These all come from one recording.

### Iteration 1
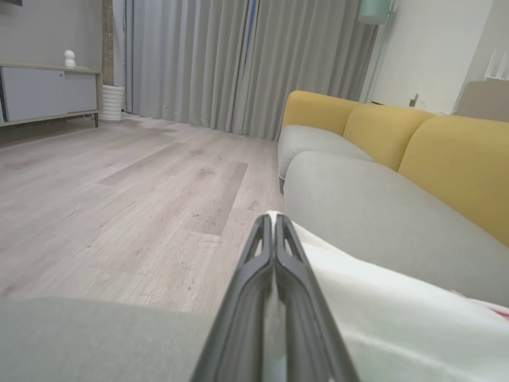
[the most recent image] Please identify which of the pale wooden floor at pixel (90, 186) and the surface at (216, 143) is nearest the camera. the pale wooden floor at pixel (90, 186)

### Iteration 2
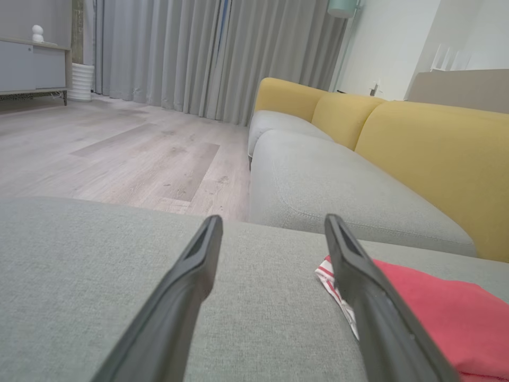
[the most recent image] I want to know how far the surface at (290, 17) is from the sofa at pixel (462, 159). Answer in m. approximately 3.13 m
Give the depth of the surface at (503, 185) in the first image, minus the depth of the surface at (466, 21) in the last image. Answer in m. -0.77 m
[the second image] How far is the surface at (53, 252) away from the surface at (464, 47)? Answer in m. approximately 2.25 m
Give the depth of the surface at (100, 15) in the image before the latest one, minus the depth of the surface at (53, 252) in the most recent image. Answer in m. 2.29 m
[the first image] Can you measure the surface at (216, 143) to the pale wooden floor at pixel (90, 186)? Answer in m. approximately 1.54 m
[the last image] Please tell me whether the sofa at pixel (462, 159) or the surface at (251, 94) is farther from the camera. the surface at (251, 94)
